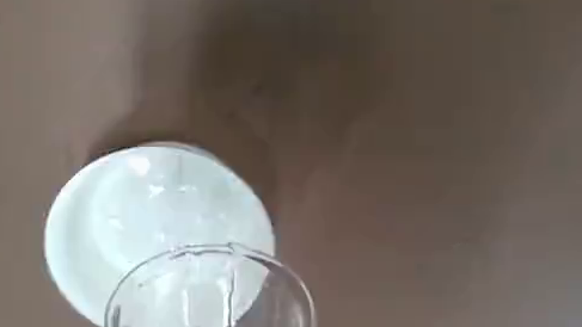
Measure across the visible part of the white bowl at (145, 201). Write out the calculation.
True size ~ 11.3 cm
Opposite edges: (48, 264), (244, 181)
Apparent size = sqrt((244 - 48)**2 + (264 - 181)**2) = 213 px
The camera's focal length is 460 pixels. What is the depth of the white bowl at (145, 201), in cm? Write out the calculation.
Depth = focal length * true size / apparent size = 460 * 11.3 / 213 = 24.4 cm
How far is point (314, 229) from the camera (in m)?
0.291
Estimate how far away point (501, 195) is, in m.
0.287
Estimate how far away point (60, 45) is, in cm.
23.7
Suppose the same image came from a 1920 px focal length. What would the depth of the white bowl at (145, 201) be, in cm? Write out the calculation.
Depth = focal length * true size / apparent size = 1920 * 11.3 / 213 = 101.9 cm
